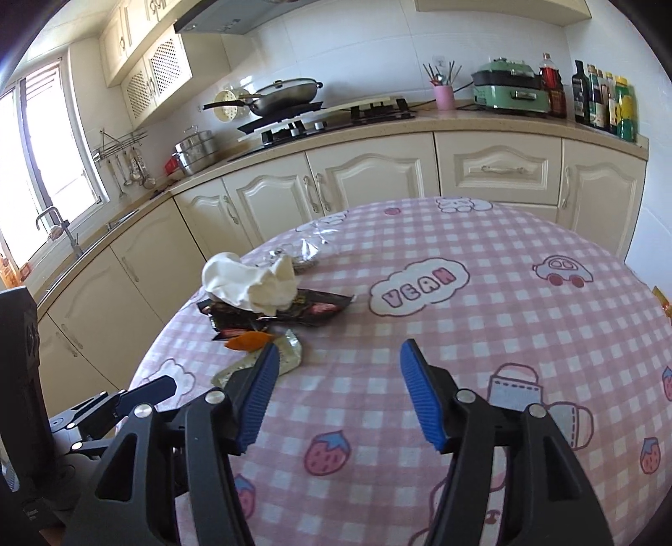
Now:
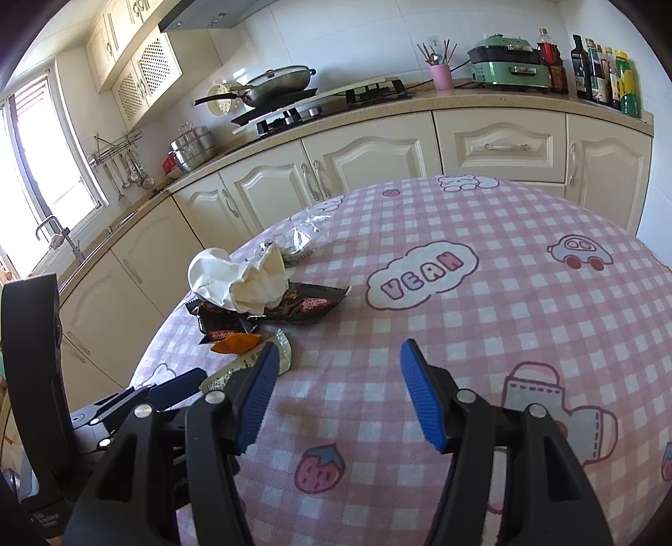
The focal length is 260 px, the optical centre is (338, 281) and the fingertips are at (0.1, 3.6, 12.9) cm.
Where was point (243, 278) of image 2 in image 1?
[261, 281]
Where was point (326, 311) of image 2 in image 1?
[333, 315]
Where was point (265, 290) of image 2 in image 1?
[277, 294]
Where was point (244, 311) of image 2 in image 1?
[258, 311]
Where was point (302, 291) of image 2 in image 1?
[310, 297]
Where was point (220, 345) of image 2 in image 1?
[234, 341]
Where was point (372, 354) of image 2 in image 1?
[375, 353]
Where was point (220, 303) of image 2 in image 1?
[235, 303]
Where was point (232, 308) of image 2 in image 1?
[248, 308]
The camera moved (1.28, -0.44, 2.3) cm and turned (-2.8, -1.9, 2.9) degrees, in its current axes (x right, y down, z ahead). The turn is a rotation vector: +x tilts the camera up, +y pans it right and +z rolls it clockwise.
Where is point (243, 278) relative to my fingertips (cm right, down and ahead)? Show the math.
In image 1: (261, 281)
Lens distortion: small
With the camera's turn undone = (261, 281) rotated by (2.8, 1.9, -2.9) degrees = (270, 272)
Parallax in x = 270 - 243 = 27 px
Pixels from centre = 270 - 338 = -68 px
Depth = (focal length × move right - pixels from centre × move ahead) / parallax = (260 × 1.28 - (-68) × 2.3) / 27 = (332.8 - (-156.4)) / 27 = 489.2 / 27 = 18.1 cm
Right of the camera ≈ -7.0 cm
Down from the camera ≈ -0.2 cm
From the fingertips = (right, down, depth) - fingertips = (-7.0, -0.2, 18.1) - (0.1, 3.6, 12.9) = (-7.1, -3.8, 5.2) cm
Would closing now pinch that exact spot? no
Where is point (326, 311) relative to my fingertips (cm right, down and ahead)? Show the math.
In image 1: (333, 315)
Lens distortion: small
With the camera's turn undone = (333, 315) rotated by (2.8, 1.9, -2.9) degrees = (343, 302)
Parallax in x = 343 - 326 = 17 px
Pixels from centre = 343 - 338 = 5 px
Depth = (focal length × move right - pixels from centre × move ahead) / parallax = (260 × 1.28 - 5 × 2.3) / 17 = (332.8 - 11.5) / 17 = 321.3 / 17 = 18.9 cm
Right of the camera = (x - centre x) × depth / focal length = (326 - 338) × 18.9 / 260 = -0.9 cm
Down from the camera = (y - centre y) × depth / focal length = (311 - 281) × 18.9 / 260 = 2.2 cm
From the fingertips = (right, down, depth) - fingertips = (-0.9, 2.2, 18.9) - (0.1, 3.6, 12.9) = (-1.0, -1.4, 6.0) cm
Would closing now pinch that exact spot? no
